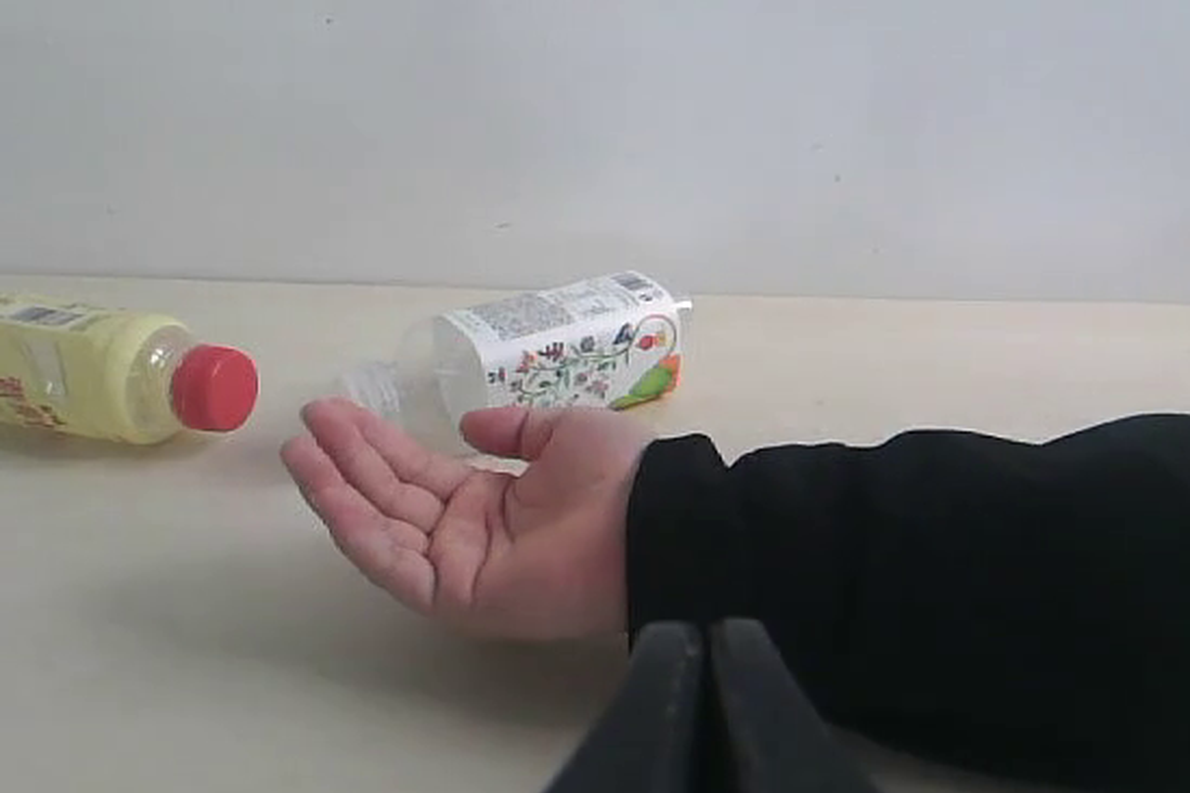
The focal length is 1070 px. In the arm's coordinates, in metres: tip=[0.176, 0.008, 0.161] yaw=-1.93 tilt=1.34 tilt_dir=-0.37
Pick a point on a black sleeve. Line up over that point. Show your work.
Black sleeve: pixel (1019, 577)
Where the gripper would land: below the picture
Gap right in the picture ≈ 0.092 m
Gap up in the picture ≈ 0.131 m
Picture right, in the arm's axes = (cos(yaw), sin(yaw)) = (cos(-1.93), sin(-1.93)) = (-0.352, -0.936)
Picture up, in the arm's axes = (-sin(yaw), cos(yaw)) = (0.936, -0.352)
Move = gap right × picture right + gap up × picture up = 0.092 × (-0.352, -0.936) + 0.131 × (0.936, -0.352) = (0.090, -0.132) m
Target = tip + move = (0.176, 0.008) + (0.090, -0.132) = (0.266, -0.124) m
Length of the move = √(0.090² + (-0.132)²) = 0.160 m
Lined up to begin with (within 0.02 m)? 0.160 ≥ 0.02, so no
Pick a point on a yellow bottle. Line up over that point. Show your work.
Yellow bottle: pixel (98, 373)
Where the gripper would land: below the picture
Gap right in the picture ≈ -0.251 m
Gap up in the picture ≈ 0.319 m
Picture right, in the arm's axes = (cos(yaw), sin(yaw)) = (cos(-1.93), sin(-1.93)) = (-0.352, -0.936)
Picture up, in the arm's axes = (-sin(yaw), cos(yaw)) = (0.936, -0.352)
Move = gap right × picture right + gap up × picture up = -0.251 × (-0.352, -0.936) + 0.319 × (0.936, -0.352) = (0.387, 0.123) m
Target = tip + move = (0.176, 0.008) + (0.387, 0.123) = (0.563, 0.131) m
Length of the move = √(0.387² + 0.123²) = 0.406 m
Lined up to begin with (within 0.02 m)? 0.406 ≥ 0.02, so no
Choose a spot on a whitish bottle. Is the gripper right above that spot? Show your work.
Whitish bottle: pixel (542, 352)
Where the gripper would land: below the picture
Gap right in the picture ≈ -0.060 m
Gap up in the picture ≈ 0.339 m
Picture right, in the arm's axes = (cos(yaw), sin(yaw)) = (cos(-1.93), sin(-1.93)) = (-0.352, -0.936)
Picture up, in the arm's axes = (-sin(yaw), cos(yaw)) = (0.936, -0.352)
Move = gap right × picture right + gap up × picture up = -0.060 × (-0.352, -0.936) + 0.339 × (0.936, -0.352) = (0.338, -0.063) m
Target = tip + move = (0.176, 0.008) + (0.338, -0.063) = (0.514, -0.055) m
Length of the move = √(0.338² + (-0.063)²) = 0.344 m
Lined up (within 0.02 m)? 0.344 ≥ 0.02, so no
